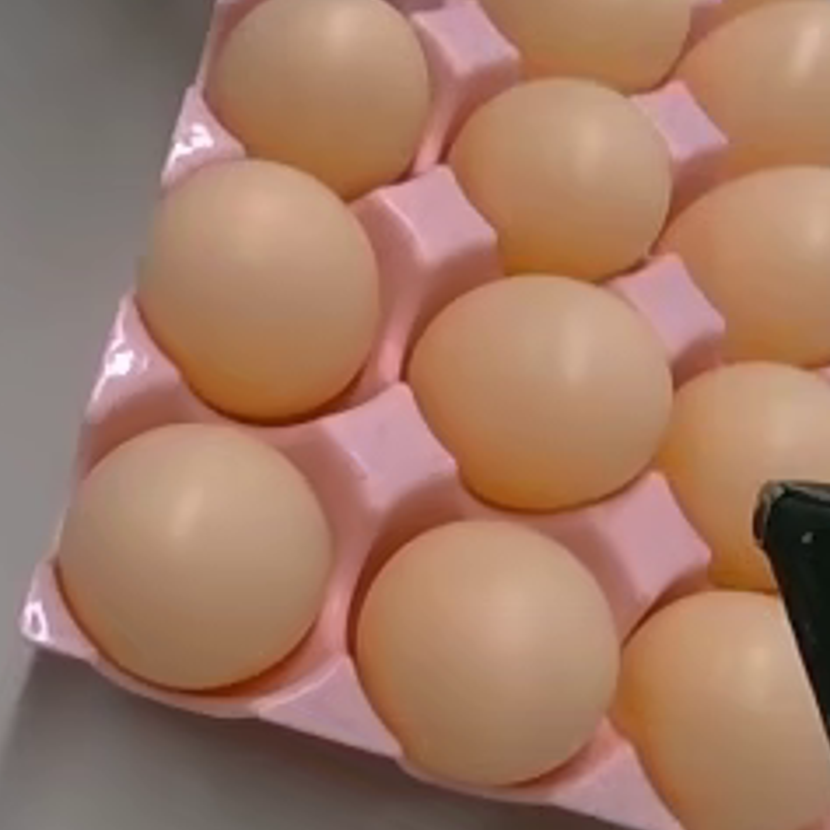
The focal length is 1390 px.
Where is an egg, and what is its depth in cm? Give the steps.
Position in the image: (481, 635)
Endpoints: (416, 542), (561, 760)
Size in pixels = sqrt((561 - 416)**2 + (760 - 542)**2) = 262 px
Physical size ~ 3.8 cm
Depth = focal length * physical size / size in pixels = 1390 * 3.8 / 262 = 20.2 cm
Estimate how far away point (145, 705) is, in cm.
22.0
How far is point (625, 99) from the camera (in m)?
0.251
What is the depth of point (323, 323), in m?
0.216
